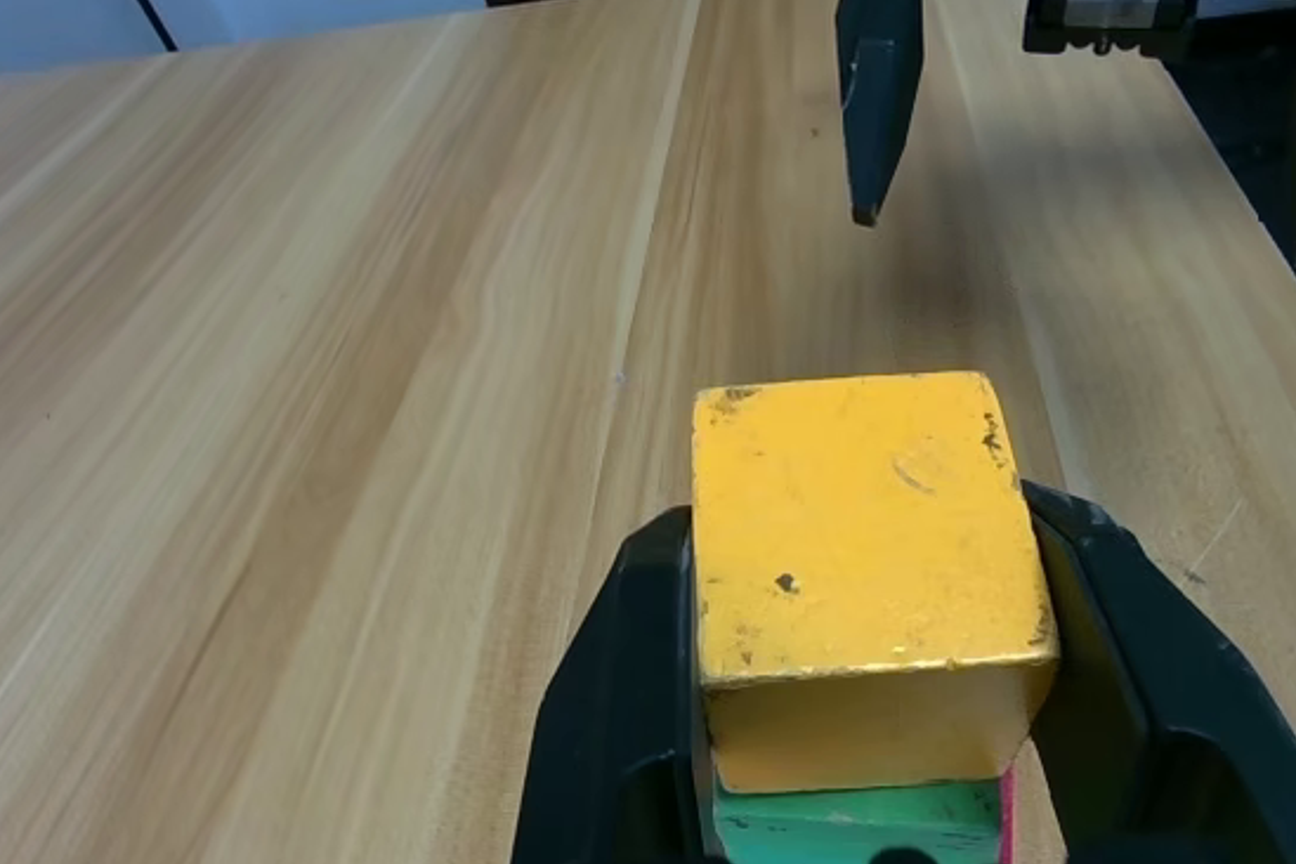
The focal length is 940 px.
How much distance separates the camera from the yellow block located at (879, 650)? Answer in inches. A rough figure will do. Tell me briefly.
The distance from the camera to the yellow block located at (879, 650) is 4 inches.
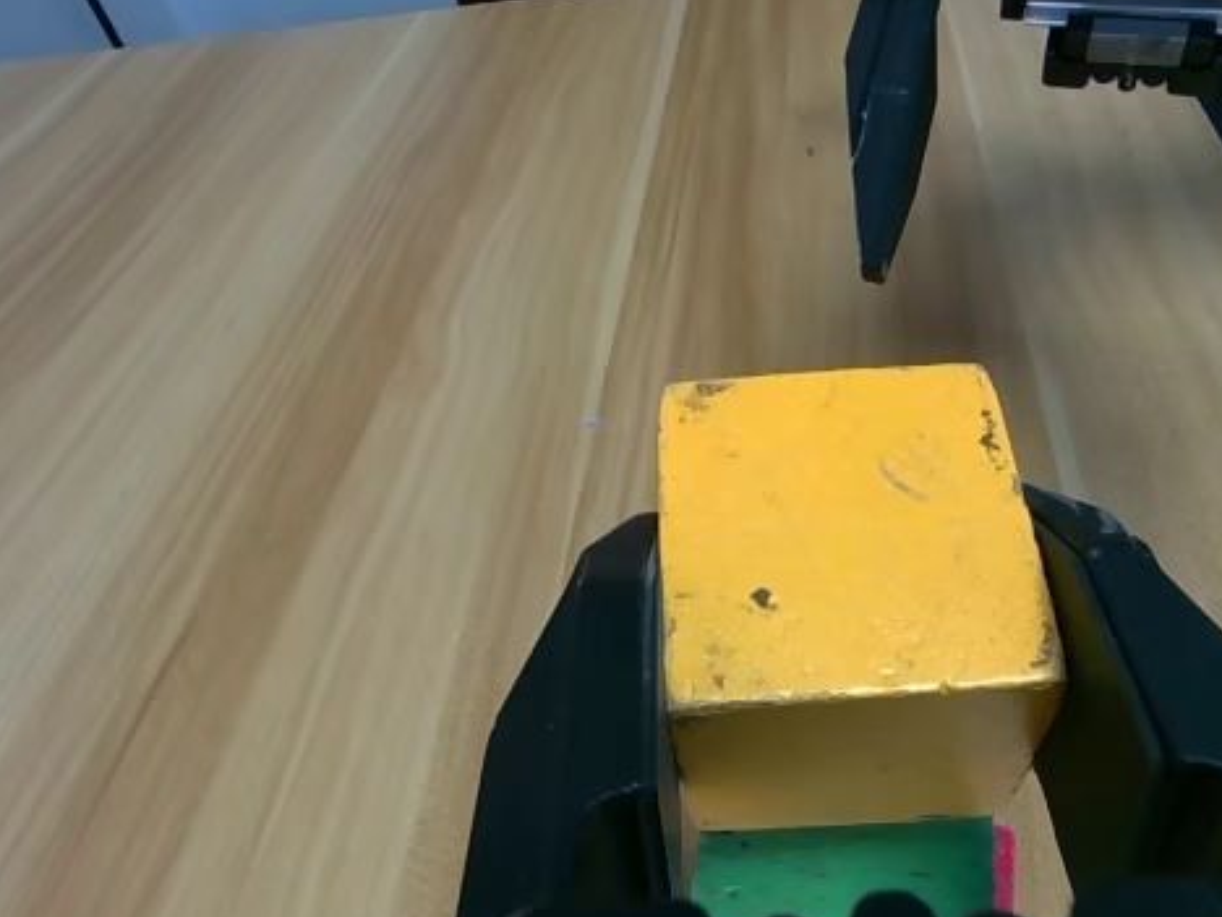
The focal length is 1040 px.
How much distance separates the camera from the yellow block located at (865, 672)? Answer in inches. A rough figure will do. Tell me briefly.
The distance from the camera to the yellow block located at (865, 672) is 4 inches.
